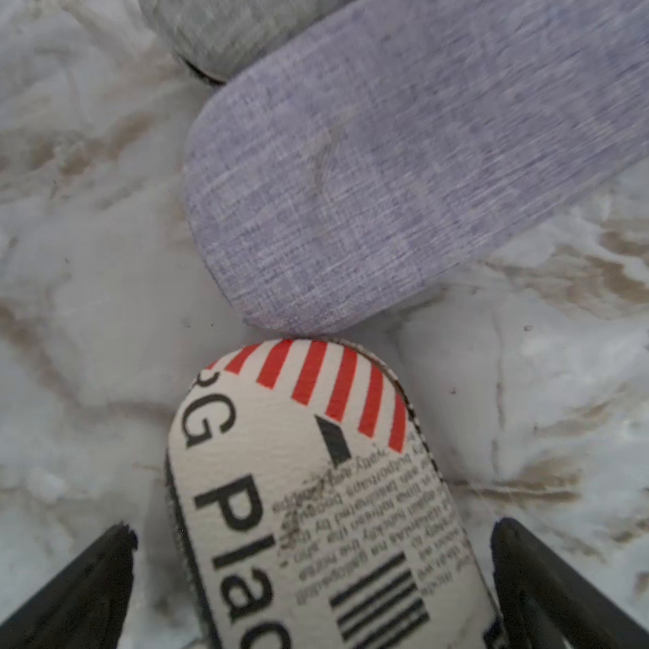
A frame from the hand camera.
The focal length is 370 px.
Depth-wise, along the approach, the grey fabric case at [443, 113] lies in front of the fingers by 3.1 cm.
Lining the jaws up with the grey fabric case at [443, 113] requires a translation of 2.9 cm to the right and 9.1 cm up.
